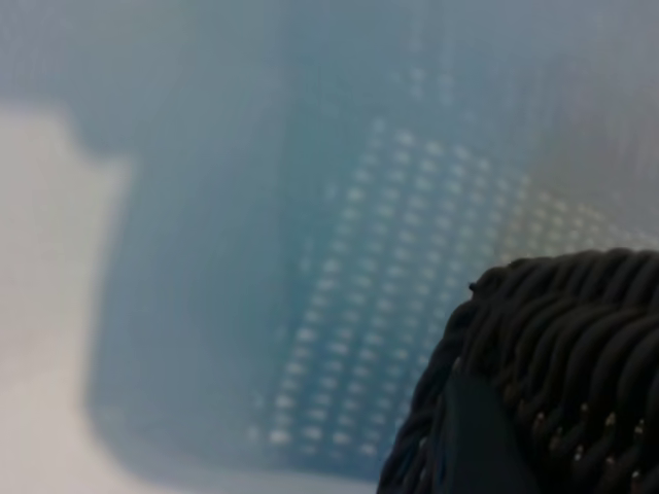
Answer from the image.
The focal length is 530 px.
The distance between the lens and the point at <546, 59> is 14.6 cm.
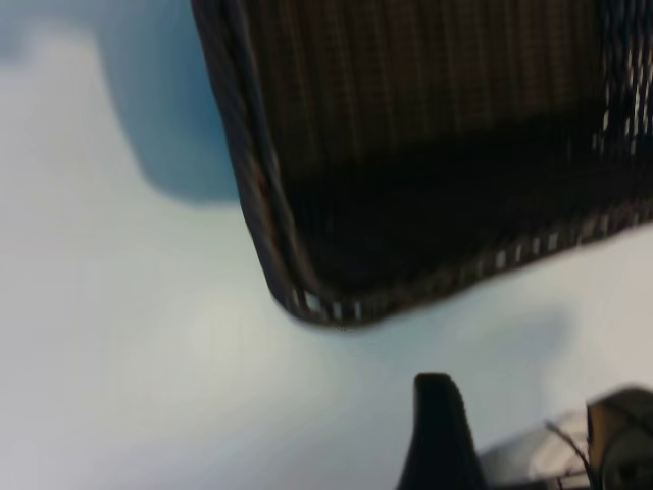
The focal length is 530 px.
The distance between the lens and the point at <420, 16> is 17.5 cm.
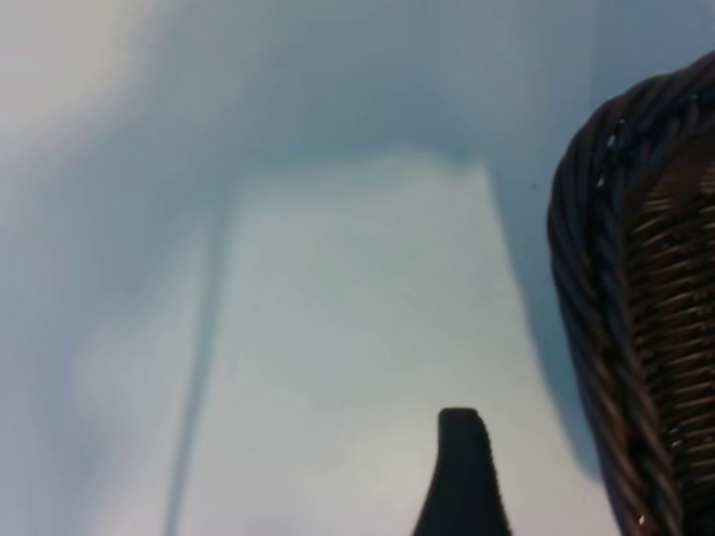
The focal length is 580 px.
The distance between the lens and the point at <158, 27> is 18.8 cm.
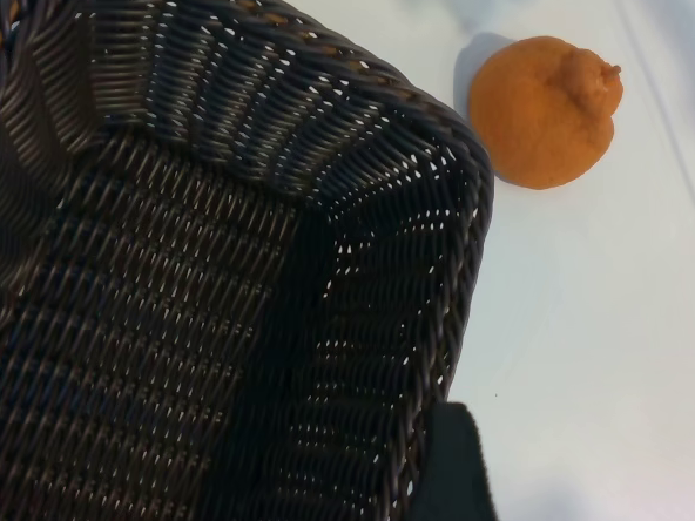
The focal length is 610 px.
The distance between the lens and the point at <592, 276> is 26.3 cm.
